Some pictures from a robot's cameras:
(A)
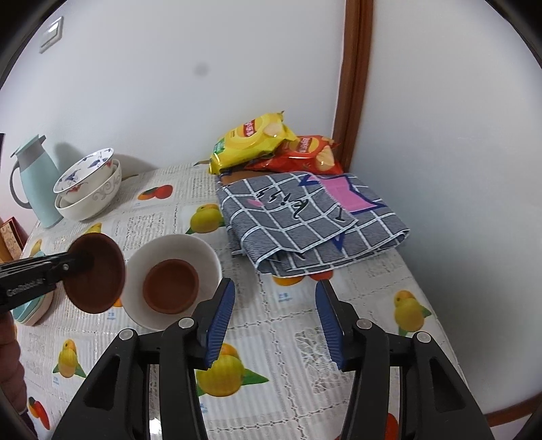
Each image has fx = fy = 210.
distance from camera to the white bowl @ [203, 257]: 9.0 inches
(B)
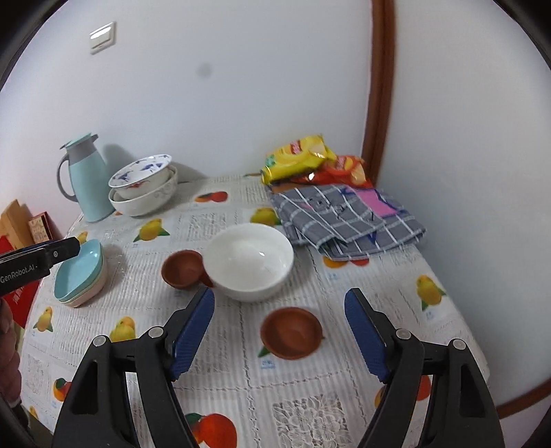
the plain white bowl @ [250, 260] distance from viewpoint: 13.1 inches
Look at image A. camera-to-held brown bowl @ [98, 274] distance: 5.4 inches
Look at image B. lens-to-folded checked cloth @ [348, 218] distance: 15.5 inches
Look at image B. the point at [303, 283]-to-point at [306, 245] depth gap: 2.3 inches
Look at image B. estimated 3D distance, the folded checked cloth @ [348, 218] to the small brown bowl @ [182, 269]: 12.2 inches
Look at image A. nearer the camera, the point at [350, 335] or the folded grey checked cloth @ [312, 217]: The point at [350, 335]
